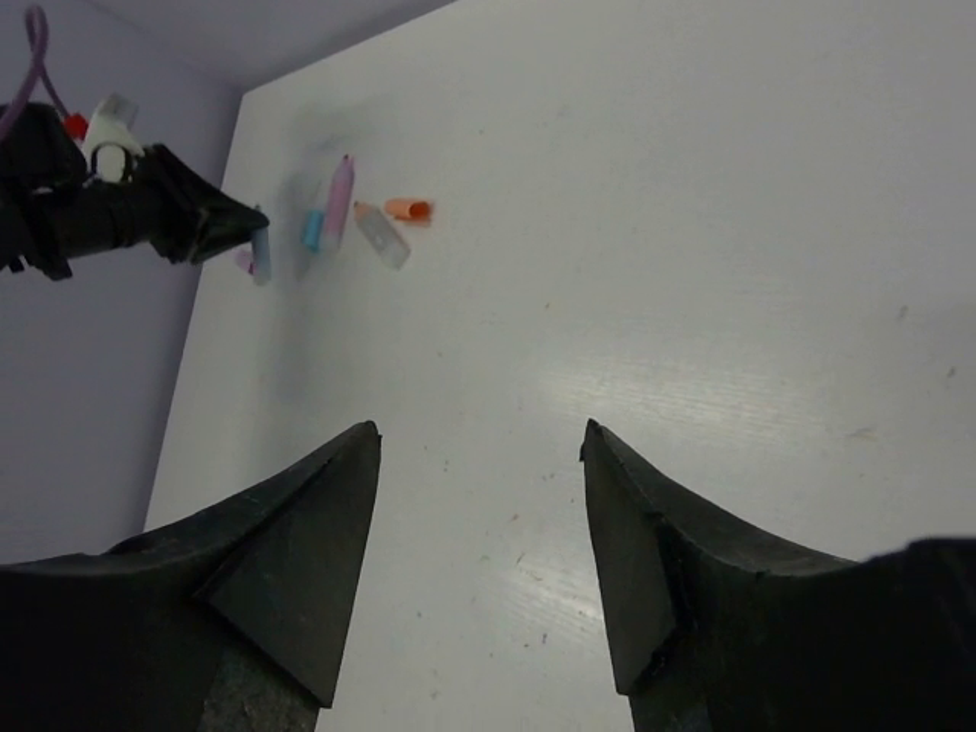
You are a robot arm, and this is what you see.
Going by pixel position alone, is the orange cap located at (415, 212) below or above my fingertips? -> above
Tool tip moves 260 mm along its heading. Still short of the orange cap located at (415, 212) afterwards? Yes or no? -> yes
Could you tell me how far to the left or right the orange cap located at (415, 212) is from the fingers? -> left 72 mm
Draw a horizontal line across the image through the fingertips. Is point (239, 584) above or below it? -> below
